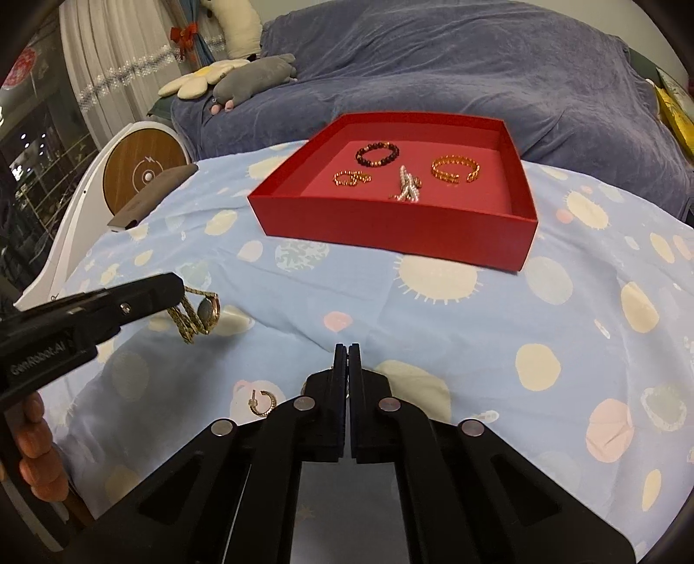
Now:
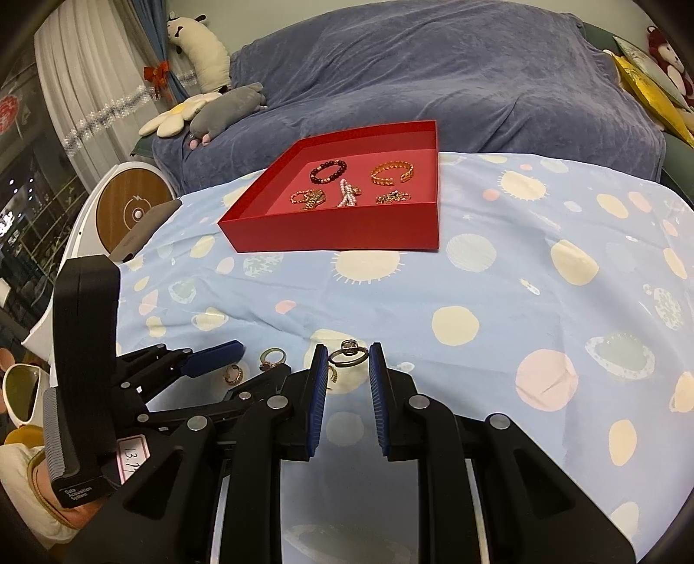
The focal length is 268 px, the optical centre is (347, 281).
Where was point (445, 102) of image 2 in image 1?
[491, 101]
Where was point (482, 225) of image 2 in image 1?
[556, 249]
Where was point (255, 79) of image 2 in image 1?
[287, 50]
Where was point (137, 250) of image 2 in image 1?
[142, 216]
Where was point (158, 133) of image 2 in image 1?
[179, 95]
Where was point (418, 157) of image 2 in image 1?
[483, 157]
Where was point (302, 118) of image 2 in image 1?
[336, 95]
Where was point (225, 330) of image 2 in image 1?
[249, 339]
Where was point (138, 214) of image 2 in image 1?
[148, 176]
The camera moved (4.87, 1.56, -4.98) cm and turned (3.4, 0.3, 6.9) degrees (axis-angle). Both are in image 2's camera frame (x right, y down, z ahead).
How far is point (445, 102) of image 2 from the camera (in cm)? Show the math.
Match in image 1: (491, 101)
Lens distortion: too large to triangulate
Estimated depth: about 62.1 cm
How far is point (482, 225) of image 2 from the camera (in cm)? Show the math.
Match in image 1: (556, 249)
Lens distortion: too large to triangulate
Estimated depth: about 23.6 cm
